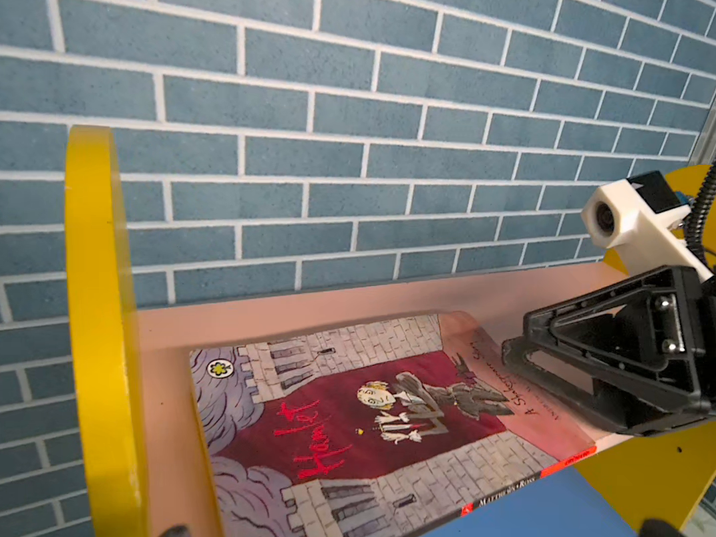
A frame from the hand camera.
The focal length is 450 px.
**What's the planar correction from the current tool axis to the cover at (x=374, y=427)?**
Left 2 centimetres; down 8 centimetres

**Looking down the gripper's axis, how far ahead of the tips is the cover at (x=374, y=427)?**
11 centimetres

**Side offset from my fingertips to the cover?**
Left 2 centimetres

